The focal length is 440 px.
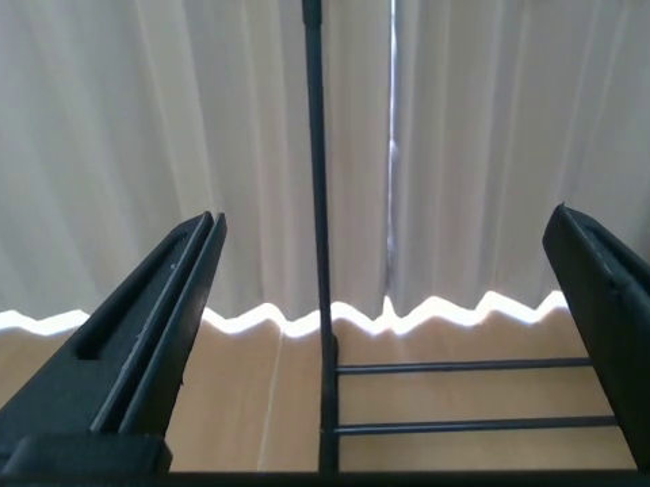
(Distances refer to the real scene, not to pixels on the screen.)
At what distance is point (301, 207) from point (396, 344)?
0.41 metres

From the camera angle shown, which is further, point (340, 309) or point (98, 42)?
point (340, 309)

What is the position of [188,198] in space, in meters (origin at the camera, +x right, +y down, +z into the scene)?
(-0.317, -0.108, 1.049)

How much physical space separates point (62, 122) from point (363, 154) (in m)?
0.65

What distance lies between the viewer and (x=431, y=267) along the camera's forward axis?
3.620 feet

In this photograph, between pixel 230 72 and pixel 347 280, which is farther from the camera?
pixel 347 280

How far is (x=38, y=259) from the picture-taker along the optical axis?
1147 mm

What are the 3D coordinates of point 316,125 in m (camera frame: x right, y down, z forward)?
(-0.012, -0.173, 0.641)

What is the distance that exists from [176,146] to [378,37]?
0.49 meters

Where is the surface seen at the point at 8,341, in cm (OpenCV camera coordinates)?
(-82.7, 25.8, 119.7)

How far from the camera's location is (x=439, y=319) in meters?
1.15

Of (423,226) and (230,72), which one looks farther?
(423,226)

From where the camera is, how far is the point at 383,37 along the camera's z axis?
0.83 meters

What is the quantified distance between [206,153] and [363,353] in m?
0.59

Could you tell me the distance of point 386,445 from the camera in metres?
0.86

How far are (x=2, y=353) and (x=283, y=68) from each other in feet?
3.31

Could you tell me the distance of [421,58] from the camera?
33.51 inches

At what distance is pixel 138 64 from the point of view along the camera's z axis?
906mm

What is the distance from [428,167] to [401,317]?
407mm

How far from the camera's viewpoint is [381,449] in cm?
85.2

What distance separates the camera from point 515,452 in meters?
0.82
